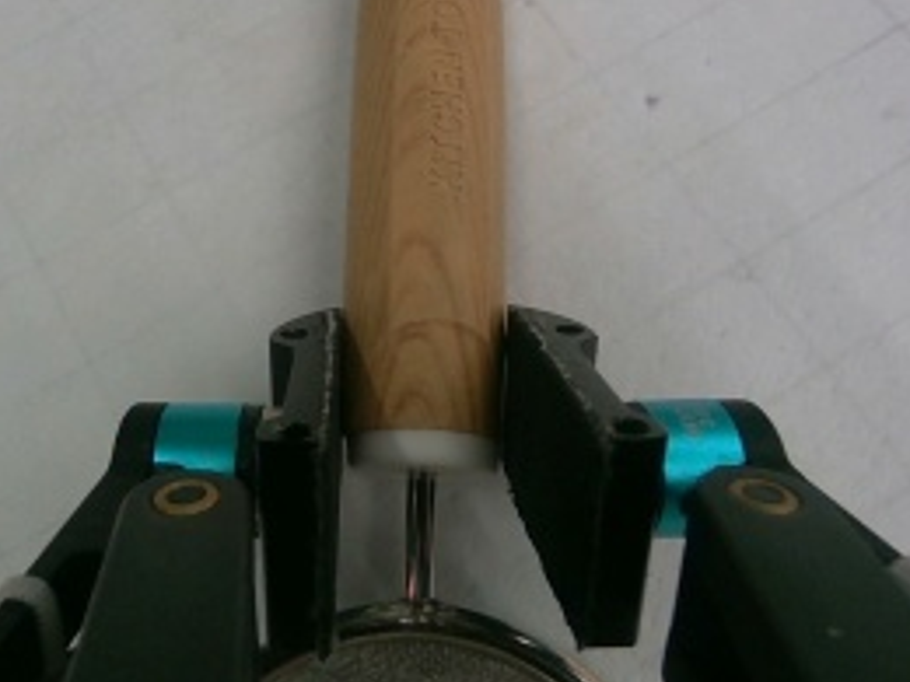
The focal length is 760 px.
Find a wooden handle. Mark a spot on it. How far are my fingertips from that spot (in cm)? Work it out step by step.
Where the fingertips would meet: pixel (405, 389), depth ~ 11.2 cm
Wooden handle: pixel (425, 306), depth ~ 9.0 cm
Forward = object depth - fingertip depth = 9.0 - 11.2 = -2.2 cm
Right of the fingertips ~ 0.1 cm
Down from the fingertips ~ -1.1 cm
Total distance = sqrt(forward**2 + right**2 + down**2) = sqrt((-2.2)**2 + 0.1**2 + (-1.1)**2) = 2.5 cm
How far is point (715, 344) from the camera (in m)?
0.115
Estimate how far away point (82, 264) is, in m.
0.125
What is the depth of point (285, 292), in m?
0.121
